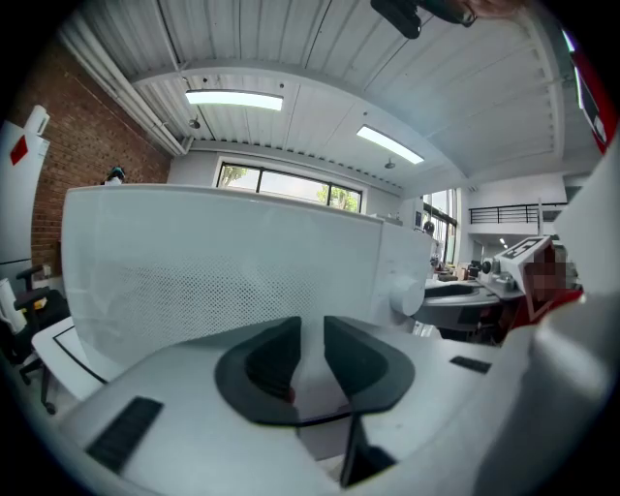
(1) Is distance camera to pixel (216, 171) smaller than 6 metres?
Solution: yes
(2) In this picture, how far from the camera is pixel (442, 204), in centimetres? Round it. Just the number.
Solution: 468
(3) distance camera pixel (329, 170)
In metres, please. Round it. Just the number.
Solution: 2.99
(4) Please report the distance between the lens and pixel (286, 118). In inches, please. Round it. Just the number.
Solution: 70
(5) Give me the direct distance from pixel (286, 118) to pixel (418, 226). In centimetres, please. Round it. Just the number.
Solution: 459
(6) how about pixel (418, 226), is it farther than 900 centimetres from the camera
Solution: no
